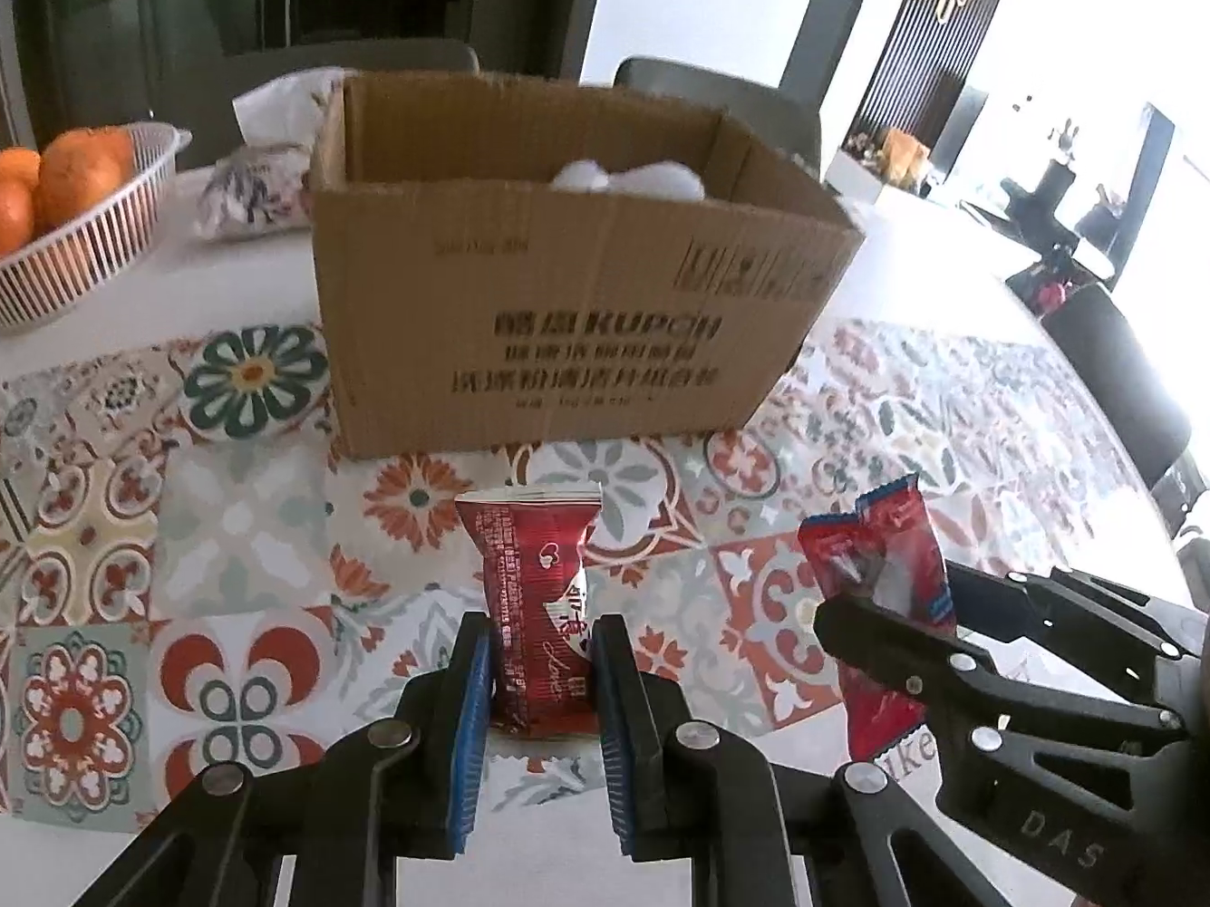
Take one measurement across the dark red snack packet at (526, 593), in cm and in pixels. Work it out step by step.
True size: about 5.5 cm
Edge pixels: (523, 735), (529, 487)
Size in the image = sqrt((529 - 523)^2 + (735 - 487)^2) = 248 px
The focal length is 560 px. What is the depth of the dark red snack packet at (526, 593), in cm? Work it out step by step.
Distance = focal length * true size / size in the image = 560 * 5.5 / 248 = 12.4 cm
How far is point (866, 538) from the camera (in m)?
0.142
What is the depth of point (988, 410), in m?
0.420
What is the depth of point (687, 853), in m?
0.066
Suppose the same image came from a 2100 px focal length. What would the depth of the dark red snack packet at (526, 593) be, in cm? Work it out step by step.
Distance = focal length * true size / size in the image = 2100 * 5.5 / 248 = 46.6 cm
